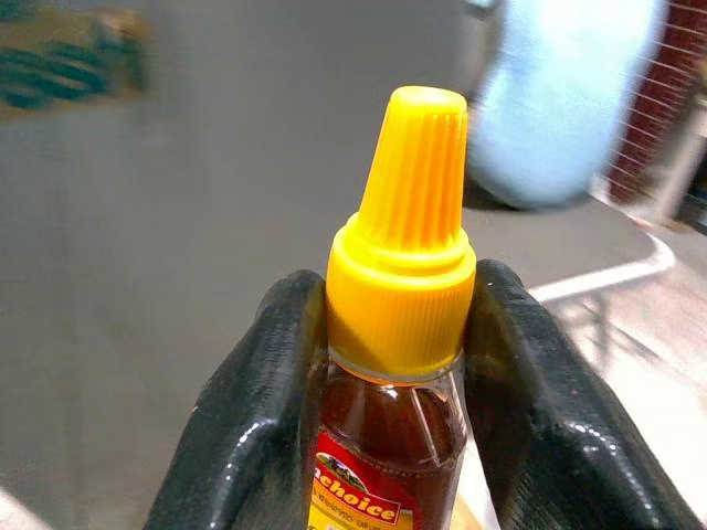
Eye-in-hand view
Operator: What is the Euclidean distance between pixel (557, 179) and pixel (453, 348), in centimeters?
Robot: 82.5 cm
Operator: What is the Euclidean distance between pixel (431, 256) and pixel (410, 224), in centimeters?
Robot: 0.6 cm
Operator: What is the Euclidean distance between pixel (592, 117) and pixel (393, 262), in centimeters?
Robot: 86.3 cm
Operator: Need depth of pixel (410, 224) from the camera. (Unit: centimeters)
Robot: 7.2 cm
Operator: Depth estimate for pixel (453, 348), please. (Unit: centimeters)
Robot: 8.4 cm
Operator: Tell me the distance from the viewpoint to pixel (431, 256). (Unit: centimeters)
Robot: 7.3 cm
